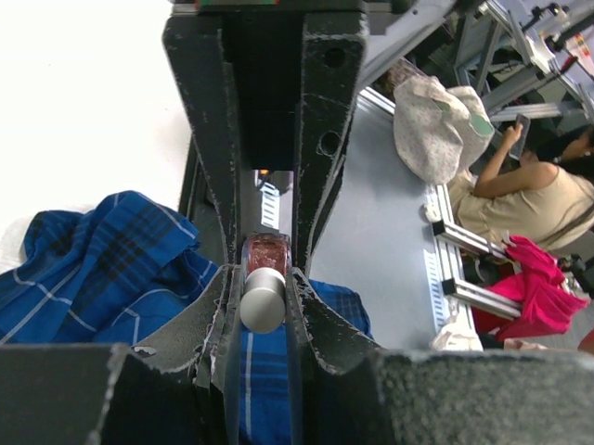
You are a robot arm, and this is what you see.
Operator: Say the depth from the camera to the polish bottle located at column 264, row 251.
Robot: ~16.3 cm
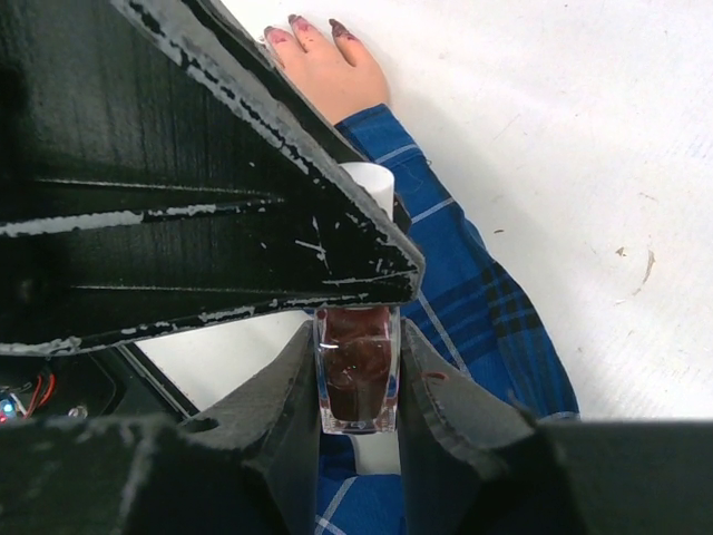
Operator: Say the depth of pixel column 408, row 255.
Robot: ~10.1 cm
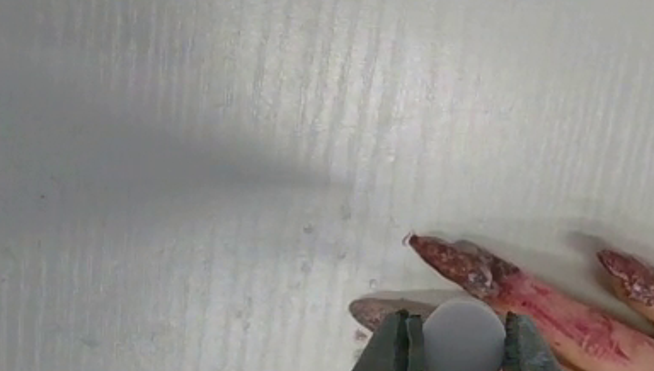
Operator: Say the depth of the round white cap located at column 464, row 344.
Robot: ~12.3 cm
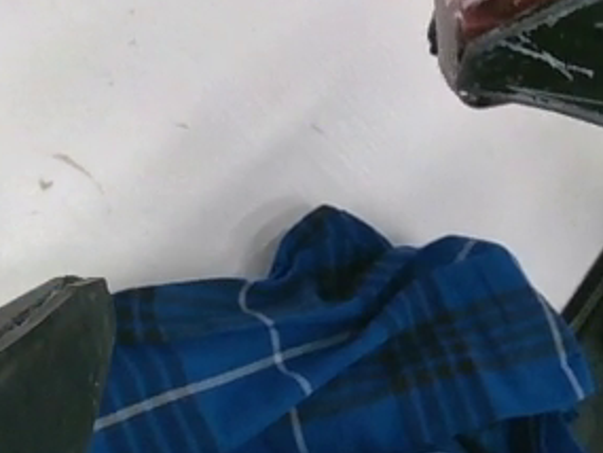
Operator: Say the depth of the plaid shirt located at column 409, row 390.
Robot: ~39.2 cm
